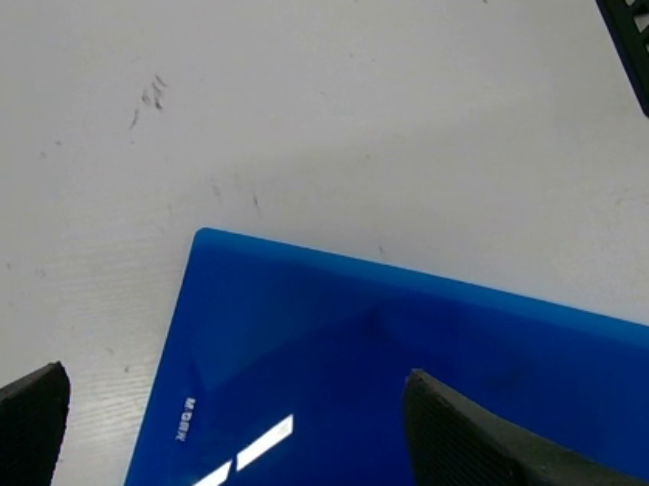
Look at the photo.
What's the forward offset of the blue folder at column 343, row 426 from the fingertips along the tool axis?

3.5 inches more.

Which way is the blue folder at column 343, row 426, left or right of the gripper jaws?

Confirmed: right.

